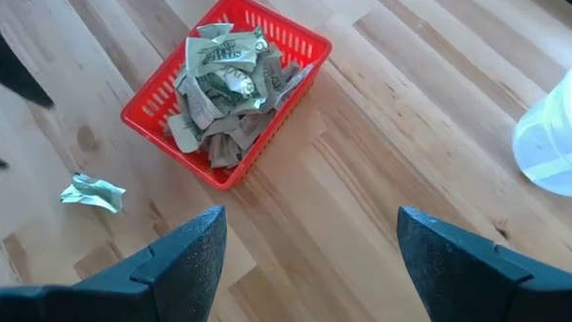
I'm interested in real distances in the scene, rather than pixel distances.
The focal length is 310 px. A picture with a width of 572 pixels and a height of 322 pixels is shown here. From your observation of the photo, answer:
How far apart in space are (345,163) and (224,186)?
0.388 feet

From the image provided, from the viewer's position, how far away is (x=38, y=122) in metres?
0.326

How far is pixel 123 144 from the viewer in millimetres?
313

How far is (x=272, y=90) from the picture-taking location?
284 millimetres

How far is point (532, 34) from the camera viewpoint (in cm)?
31.9

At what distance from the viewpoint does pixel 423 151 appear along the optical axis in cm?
29.2

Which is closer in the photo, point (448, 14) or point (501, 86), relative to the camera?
point (501, 86)

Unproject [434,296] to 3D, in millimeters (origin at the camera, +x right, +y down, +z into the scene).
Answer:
(40, 37, 85)

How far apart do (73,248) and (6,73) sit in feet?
0.516

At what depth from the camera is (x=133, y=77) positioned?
335 millimetres

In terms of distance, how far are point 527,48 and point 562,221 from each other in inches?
6.80

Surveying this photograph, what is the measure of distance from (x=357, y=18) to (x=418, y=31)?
66mm

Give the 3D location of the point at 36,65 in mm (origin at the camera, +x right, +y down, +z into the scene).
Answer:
(-277, -106, 347)

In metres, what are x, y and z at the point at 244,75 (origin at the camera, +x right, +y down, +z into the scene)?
(-0.033, -0.067, 0.251)

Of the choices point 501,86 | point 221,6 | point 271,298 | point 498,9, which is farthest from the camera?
point 498,9

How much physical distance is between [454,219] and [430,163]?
0.053 meters

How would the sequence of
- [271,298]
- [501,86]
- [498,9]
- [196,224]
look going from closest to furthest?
[196,224]
[271,298]
[501,86]
[498,9]

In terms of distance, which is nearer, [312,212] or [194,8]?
[312,212]

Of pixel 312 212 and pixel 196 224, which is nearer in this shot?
pixel 196 224

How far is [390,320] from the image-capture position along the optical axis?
9.99 inches

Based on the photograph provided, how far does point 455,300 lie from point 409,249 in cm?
2.3

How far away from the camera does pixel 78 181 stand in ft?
0.977

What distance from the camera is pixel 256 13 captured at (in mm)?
284
